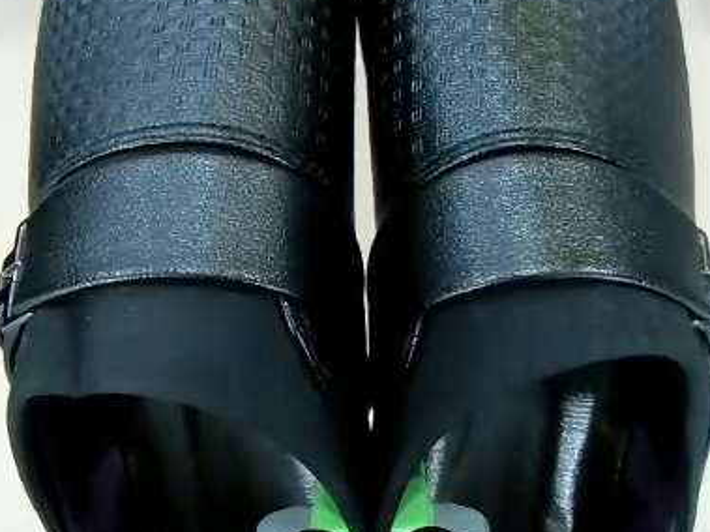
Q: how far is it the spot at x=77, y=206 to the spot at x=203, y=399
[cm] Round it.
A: 4
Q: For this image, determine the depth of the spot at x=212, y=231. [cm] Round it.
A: 11
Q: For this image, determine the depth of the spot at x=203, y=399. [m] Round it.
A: 0.10
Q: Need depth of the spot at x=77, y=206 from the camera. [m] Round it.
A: 0.11
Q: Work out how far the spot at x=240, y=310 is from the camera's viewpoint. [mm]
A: 108
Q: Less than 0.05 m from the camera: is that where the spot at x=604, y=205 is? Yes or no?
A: no
